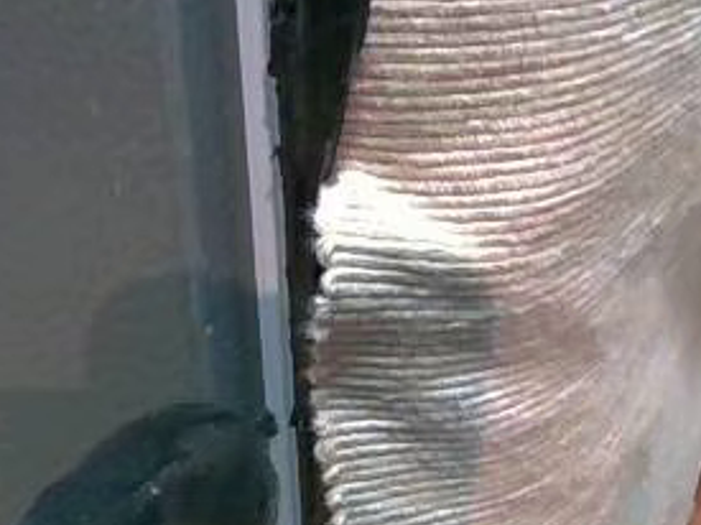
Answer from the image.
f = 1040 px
Input: At what distance from the camera does pixel (630, 202) appear?
Output: 0.125 meters
Input: Give me the range from the camera to the cloth at (554, 261).
Output: 0.120 meters
Input: Depth to pixel (223, 319), please.
Output: 0.121 meters
Input: How far apart, point to point, are pixel (223, 319) and pixel (26, 248)?
Output: 0.028 meters
Input: How far back from the lens is pixel (449, 184)?
Output: 0.110 meters
Input: From where this photo was taken, how far away is pixel (26, 248)?
Output: 0.132 meters
Input: Please tell me the depth of pixel (694, 44) as seen from the camera.
Output: 0.122 meters
